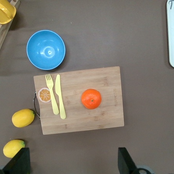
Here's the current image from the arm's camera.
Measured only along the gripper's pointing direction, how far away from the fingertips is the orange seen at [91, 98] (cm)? Approximately 36 cm
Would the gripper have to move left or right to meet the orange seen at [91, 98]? Right
